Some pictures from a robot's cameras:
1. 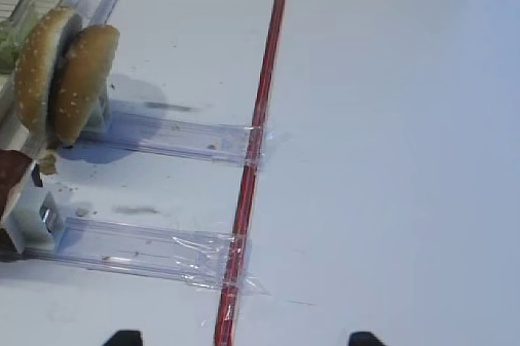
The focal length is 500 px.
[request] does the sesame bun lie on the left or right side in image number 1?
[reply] Left.
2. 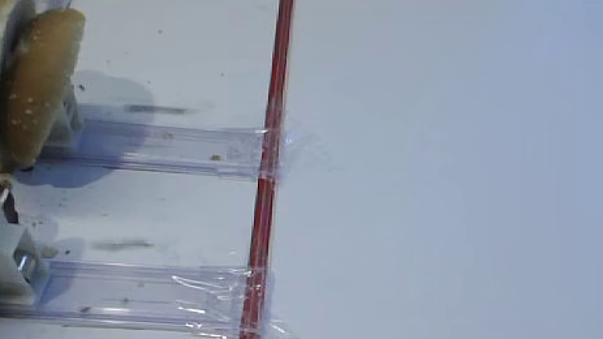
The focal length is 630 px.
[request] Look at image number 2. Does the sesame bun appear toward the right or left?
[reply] Left.
